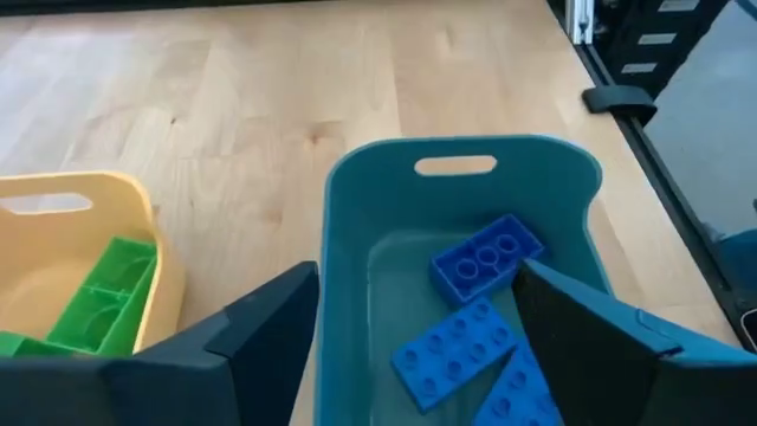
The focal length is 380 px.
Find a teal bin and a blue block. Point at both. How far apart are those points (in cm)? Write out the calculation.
Teal bin: at (403, 213), depth: about 24.5 cm
Blue block: at (447, 355), depth: about 19.9 cm
Difference across the image: about 7.7 cm
Depth difference = 24.5 - 19.9 = 4.6 cm
Straight-line distance = sqrt(difference across the image^2 + depth difference^2) = sqrt(7.7^2 + 4.6^2) = 9.0 cm
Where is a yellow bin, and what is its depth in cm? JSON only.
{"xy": [53, 243], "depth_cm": 23.4}
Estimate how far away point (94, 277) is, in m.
0.21
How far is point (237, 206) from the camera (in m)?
0.28
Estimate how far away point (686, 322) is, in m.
0.23
